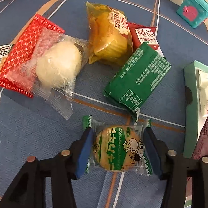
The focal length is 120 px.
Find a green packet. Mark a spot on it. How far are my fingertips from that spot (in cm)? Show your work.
Where the fingertips would meet: at (117, 130), depth ~ 13.1 cm
Green packet: at (137, 79), depth ~ 12.3 cm
Ahead = object depth - fingertip depth = 12.3 - 13.1 = -0.8 cm
Right of the fingertips ~ 2.2 cm
Down from the fingertips ~ -5.6 cm
Total distance = sqrt(ahead**2 + right**2 + down**2) = sqrt((-0.8)**2 + 2.2**2 + (-5.6)**2) = 6.1 cm
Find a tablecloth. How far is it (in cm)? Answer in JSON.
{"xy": [26, 137], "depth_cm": 11.4}
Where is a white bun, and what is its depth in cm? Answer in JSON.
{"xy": [57, 65], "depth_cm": 10.3}
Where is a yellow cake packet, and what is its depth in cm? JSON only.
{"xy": [108, 34], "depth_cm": 11.6}
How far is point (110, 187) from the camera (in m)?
0.121
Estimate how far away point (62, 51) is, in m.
0.108
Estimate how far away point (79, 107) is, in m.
0.138
